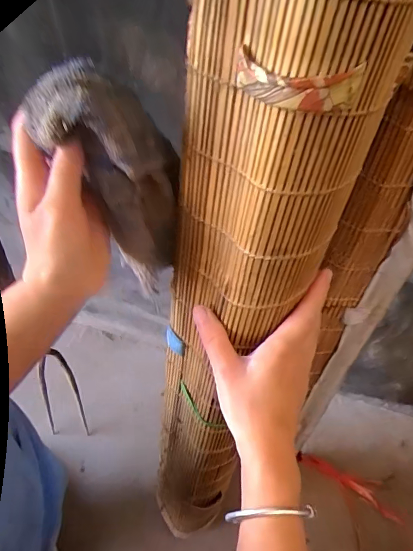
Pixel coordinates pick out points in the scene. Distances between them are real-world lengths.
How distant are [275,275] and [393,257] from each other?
0.17 m

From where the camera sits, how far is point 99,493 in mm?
775

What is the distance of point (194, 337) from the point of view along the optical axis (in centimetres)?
39.7

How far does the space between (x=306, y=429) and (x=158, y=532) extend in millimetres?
323

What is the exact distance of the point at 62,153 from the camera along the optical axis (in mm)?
260

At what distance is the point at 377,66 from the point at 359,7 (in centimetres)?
3.5

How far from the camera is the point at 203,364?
1.310 ft

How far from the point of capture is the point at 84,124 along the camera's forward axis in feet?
0.80

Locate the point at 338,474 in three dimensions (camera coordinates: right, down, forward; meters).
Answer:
(0.248, 0.373, 0.771)

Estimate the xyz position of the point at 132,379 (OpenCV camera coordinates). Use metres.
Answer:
(-0.152, 0.213, 0.844)

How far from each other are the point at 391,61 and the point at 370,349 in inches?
22.04

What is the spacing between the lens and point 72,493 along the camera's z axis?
776 millimetres

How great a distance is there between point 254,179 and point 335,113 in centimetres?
5.8

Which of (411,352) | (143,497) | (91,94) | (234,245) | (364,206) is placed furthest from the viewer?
(143,497)

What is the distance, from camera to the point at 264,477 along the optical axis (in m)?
0.29

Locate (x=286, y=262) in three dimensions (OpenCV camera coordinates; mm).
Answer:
(56, -9, 287)

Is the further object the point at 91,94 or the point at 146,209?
the point at 146,209

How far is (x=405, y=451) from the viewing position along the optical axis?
31.12 inches

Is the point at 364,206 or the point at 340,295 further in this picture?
the point at 340,295

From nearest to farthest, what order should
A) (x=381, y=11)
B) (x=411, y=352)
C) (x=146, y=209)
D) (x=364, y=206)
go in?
1. (x=381, y=11)
2. (x=146, y=209)
3. (x=364, y=206)
4. (x=411, y=352)

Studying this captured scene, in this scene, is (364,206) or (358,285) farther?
(358,285)

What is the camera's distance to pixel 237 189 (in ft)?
0.89

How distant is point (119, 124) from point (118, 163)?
0.093 ft
